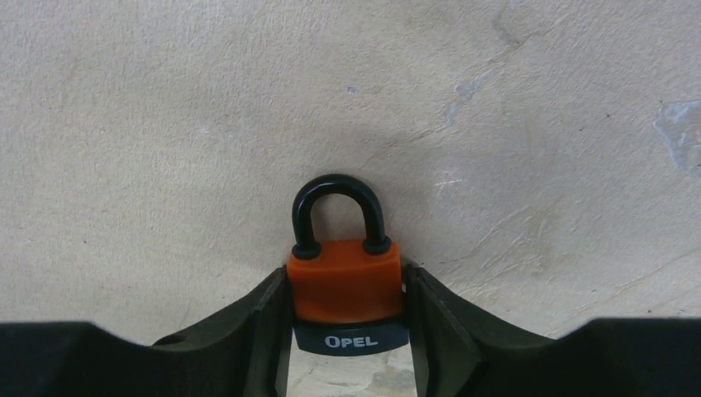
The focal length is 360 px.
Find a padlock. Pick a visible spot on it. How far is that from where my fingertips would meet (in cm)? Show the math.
Where the fingertips would meet: pixel (352, 267), depth ≈ 14.8 cm
Padlock: pixel (344, 273), depth ≈ 12.9 cm
Ahead = object depth - fingertip depth = 12.9 - 14.8 = -1.9 cm
Right of the fingertips ≈ -0.3 cm
Down from the fingertips ≈ -0.1 cm
Straight-line distance = √(ahead² + right² + down²) = √((-1.9)² + (-0.3)² + (-0.1)²) = 1.9 cm
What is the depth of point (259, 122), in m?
0.120
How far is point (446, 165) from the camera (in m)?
0.127
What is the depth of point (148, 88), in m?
0.114
